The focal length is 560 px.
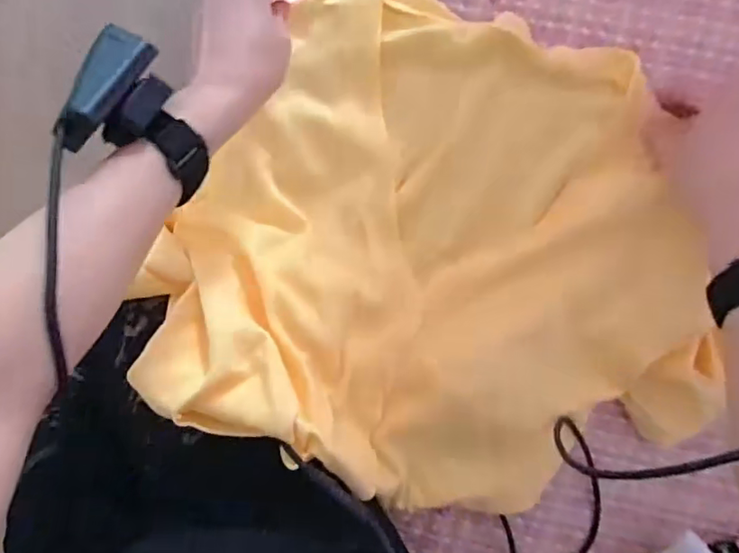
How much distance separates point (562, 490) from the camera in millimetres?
523

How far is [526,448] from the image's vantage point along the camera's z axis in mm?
491

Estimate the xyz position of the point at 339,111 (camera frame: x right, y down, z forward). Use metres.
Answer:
(-0.027, -0.131, 0.450)

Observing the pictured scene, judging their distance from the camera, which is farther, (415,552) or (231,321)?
(415,552)

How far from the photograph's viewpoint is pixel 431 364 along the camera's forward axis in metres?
0.47

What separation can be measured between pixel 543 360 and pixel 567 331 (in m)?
0.03

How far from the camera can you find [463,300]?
47.5 centimetres

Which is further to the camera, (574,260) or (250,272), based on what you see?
(574,260)

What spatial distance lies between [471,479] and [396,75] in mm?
337

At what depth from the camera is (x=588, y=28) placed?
0.46 m

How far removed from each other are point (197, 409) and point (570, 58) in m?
0.38

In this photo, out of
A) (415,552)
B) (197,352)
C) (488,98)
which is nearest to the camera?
(197,352)

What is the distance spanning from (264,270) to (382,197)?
0.377ft

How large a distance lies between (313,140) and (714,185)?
1.023ft

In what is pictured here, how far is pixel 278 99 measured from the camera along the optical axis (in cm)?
44.3

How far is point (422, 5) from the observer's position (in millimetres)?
451

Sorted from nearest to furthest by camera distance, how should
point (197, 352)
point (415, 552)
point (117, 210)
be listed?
point (117, 210)
point (197, 352)
point (415, 552)

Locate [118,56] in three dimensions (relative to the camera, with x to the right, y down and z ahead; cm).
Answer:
(-13.3, -11.7, 28.2)

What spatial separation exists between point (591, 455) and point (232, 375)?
333mm

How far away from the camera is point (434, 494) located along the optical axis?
48.4 cm

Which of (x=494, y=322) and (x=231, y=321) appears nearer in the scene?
(x=231, y=321)

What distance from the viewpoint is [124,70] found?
27.7 centimetres

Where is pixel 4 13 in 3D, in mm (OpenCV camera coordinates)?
(-741, -534, 1052)
